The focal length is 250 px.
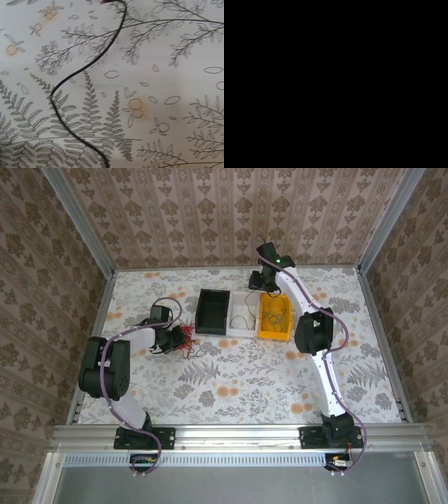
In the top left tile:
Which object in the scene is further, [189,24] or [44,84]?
[44,84]

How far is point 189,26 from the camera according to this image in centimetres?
16.1

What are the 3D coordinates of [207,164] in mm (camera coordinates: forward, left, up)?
(154, -62, -52)

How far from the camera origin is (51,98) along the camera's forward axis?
183 millimetres

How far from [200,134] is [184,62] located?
0.048 m

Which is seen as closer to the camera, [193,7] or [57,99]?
[193,7]

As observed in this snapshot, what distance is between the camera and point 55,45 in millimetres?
184

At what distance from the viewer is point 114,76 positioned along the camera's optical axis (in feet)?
0.564

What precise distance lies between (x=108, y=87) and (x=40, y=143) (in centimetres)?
6.8

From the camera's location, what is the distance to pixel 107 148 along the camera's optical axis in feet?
0.561

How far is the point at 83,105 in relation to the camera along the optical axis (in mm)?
177

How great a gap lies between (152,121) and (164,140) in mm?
15

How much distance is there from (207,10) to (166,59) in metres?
0.040

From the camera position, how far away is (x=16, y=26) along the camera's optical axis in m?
0.194

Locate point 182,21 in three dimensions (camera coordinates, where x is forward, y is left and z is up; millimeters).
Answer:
(162, -46, 41)

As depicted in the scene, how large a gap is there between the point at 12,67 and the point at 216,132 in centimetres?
15.6

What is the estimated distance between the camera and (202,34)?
0.159 m

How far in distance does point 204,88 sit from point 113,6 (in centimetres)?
8.3

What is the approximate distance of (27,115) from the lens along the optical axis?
18.8cm

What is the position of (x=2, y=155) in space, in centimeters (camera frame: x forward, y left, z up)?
(19.2, 8.8, -5.7)
